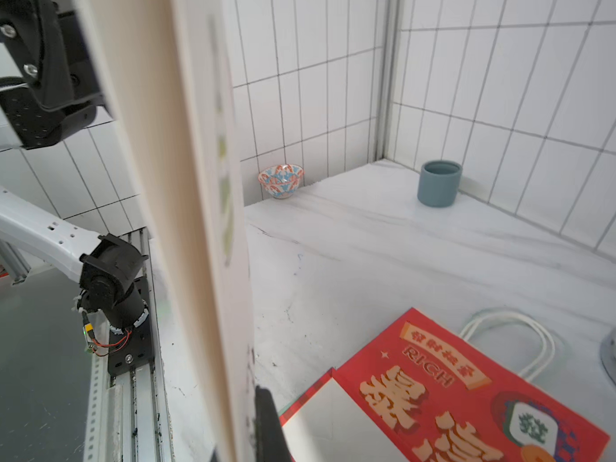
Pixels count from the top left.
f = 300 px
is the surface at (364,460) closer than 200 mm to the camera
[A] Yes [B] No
[B] No
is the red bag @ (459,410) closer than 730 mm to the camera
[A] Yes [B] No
[A] Yes
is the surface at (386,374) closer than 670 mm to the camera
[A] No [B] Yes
[B] Yes
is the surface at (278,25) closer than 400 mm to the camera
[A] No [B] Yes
[A] No
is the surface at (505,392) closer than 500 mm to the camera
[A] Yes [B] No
[A] Yes
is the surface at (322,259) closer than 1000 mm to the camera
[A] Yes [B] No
[A] Yes
